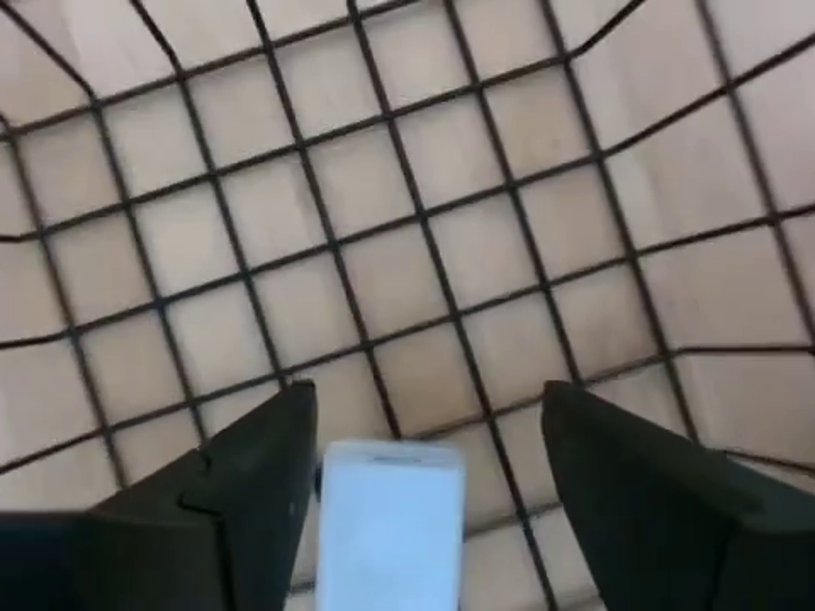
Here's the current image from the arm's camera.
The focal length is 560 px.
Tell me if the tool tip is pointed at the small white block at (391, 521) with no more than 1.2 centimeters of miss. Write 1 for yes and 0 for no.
0
